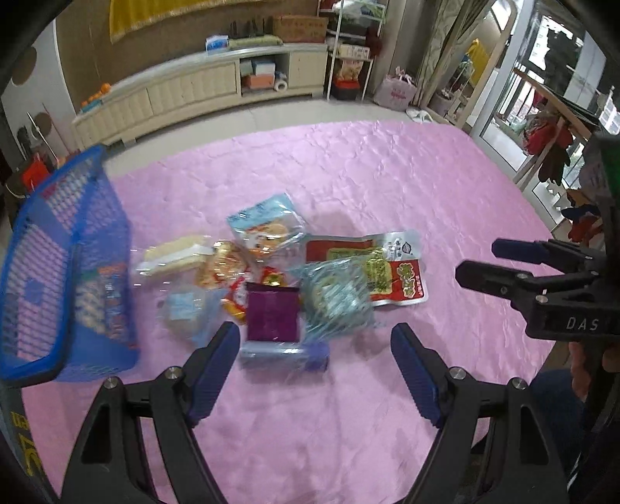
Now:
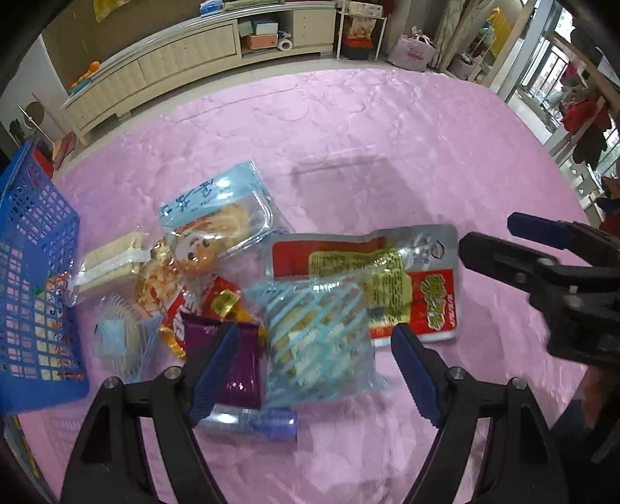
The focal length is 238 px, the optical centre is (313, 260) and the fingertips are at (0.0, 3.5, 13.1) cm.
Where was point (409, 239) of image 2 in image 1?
[387, 241]
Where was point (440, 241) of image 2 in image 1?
[408, 242]
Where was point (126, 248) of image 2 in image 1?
[191, 245]
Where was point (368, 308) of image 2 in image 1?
[365, 280]
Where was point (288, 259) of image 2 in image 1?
[315, 251]
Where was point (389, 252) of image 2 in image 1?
[375, 249]
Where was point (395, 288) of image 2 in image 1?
[380, 271]
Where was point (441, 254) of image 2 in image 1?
[409, 250]
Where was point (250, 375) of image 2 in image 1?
[292, 323]
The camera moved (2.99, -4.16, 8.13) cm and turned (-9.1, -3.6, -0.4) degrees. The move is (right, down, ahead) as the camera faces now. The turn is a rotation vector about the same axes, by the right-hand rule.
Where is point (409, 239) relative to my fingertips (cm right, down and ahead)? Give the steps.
In image 1: (387, 241)
Lens distortion: small
Without the rotation = (387, 241) rotated by (9.1, 3.6, 0.4) degrees = (406, 202)
Parallax in y = 202 - 239 = -37 px
Pixels from centre = 202 - 260 = -58 px
Depth = (focal length * move down - pixels from centre * move ahead) / parallax = (238 * (-4.16) - (-58) * 8.13) / (-37) = (-990.08 - (-471.54)) / (-37) = -518.54 / (-37) = 14.0 cm
Right of the camera: about 6.0 cm
Down from the camera: about -1.3 cm
Offset = (right, down, depth) - fingertips = (6.0, -1.3, 14.0) - (0.0, 3.5, 13.1) = (6.0, -4.8, 0.9) cm
Between the fingers? no
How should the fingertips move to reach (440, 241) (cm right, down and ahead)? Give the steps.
In image 1: (408, 242)
Lens distortion: large, but it has little effect on this depth
Without the rotation = (408, 242) rotated by (9.1, 3.6, 0.4) degrees = (429, 203)
Parallax in y = 203 - 241 = -38 px
Pixels from centre = 203 - 260 = -57 px
Depth = (focal length * move down - pixels from centre * move ahead) / parallax = (238 * (-4.16) - (-57) * 8.13) / (-38) = (-990.08 - (-463.41)) / (-38) = -526.67 / (-38) = 13.9 cm
Right of the camera: about 8.3 cm
Down from the camera: about -1.2 cm
Offset = (right, down, depth) - fingertips = (8.3, -1.2, 13.9) - (0.0, 3.5, 13.1) = (8.3, -4.7, 0.8) cm
Between the fingers? no
